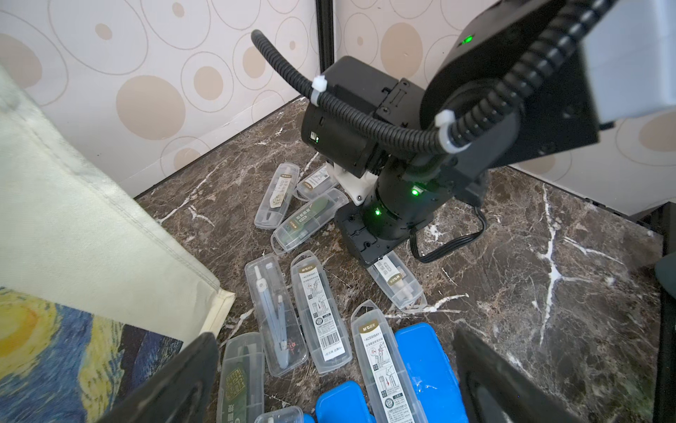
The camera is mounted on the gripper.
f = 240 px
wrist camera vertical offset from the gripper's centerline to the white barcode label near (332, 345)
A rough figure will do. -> down 157 mm
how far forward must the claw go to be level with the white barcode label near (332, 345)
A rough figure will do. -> 110 mm
